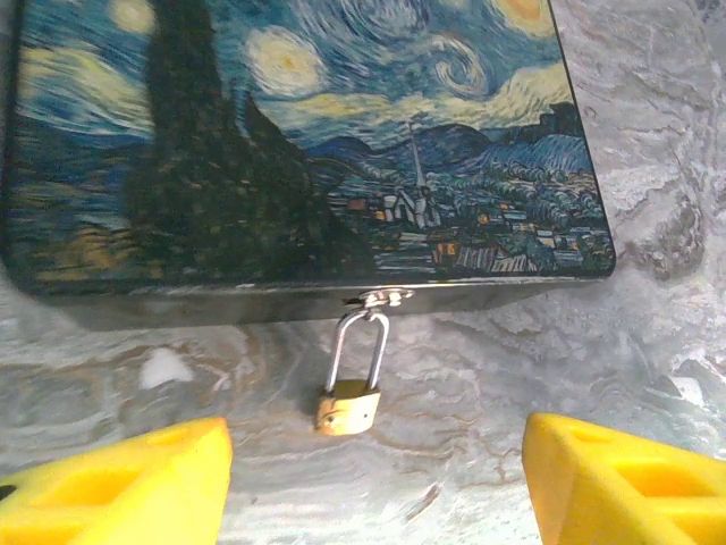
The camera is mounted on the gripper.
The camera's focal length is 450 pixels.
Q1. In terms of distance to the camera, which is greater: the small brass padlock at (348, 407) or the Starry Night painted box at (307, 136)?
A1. The small brass padlock.

